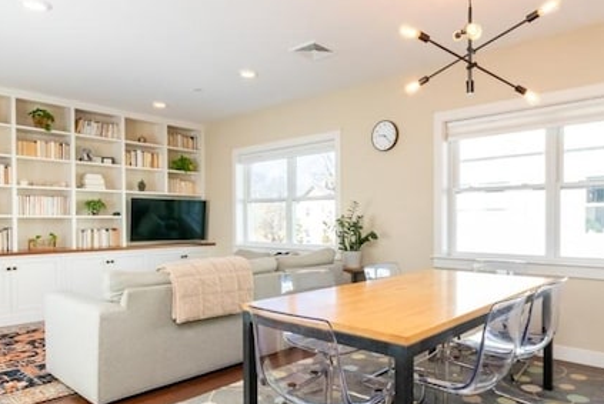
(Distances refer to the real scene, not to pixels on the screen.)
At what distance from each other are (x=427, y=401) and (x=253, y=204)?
13.9ft

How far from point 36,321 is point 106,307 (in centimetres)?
305

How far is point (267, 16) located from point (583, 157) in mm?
2679

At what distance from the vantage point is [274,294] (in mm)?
3619

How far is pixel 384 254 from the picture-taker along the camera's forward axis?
4617 mm

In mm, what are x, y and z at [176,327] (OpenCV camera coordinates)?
(-846, 861, 3060)

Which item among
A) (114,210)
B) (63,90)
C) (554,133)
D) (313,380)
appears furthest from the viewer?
(114,210)

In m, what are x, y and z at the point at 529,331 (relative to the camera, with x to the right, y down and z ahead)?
(1.37, 0.78, 2.52)

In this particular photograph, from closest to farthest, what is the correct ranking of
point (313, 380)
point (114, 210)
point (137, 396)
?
point (313, 380) → point (137, 396) → point (114, 210)

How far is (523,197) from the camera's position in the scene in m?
3.72

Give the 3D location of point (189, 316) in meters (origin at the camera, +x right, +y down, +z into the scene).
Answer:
(-0.75, 0.77, 3.02)

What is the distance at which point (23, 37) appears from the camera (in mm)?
3819

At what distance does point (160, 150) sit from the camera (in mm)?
6724

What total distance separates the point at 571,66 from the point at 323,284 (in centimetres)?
261

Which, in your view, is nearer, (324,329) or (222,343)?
(324,329)

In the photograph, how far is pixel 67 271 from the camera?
216 inches

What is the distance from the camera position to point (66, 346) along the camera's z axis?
305 cm

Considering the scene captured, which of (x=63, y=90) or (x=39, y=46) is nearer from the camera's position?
(x=39, y=46)

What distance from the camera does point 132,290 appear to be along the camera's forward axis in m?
2.88

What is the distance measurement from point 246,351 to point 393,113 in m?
3.18

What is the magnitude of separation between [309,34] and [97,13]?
152 centimetres

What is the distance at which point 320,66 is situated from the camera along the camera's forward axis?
14.3 feet

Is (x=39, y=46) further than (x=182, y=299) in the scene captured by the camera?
Yes
